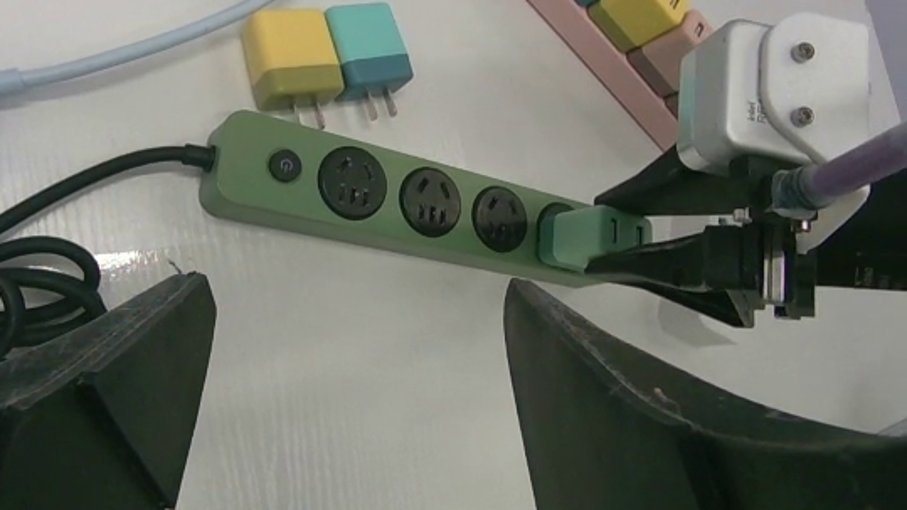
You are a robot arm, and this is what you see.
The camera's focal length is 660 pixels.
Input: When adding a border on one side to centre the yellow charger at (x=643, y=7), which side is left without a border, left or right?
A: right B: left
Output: B
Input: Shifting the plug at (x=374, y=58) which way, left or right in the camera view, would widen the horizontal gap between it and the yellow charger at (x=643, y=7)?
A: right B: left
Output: B
